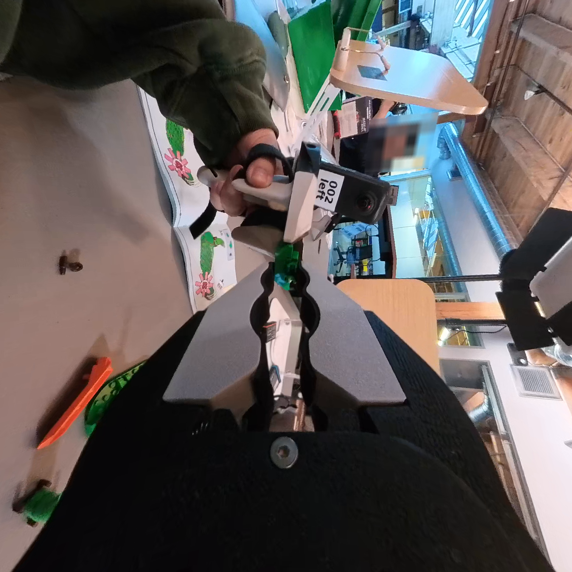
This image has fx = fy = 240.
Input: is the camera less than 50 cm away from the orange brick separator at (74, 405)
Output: yep
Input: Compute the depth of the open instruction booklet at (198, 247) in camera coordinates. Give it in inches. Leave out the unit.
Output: 13.5
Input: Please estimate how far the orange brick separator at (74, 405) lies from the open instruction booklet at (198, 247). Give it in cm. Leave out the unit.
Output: 21.8
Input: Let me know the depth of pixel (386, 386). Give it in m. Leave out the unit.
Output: 0.067
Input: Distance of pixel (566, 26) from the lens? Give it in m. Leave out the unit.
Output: 3.200
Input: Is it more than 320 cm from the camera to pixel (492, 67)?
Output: yep
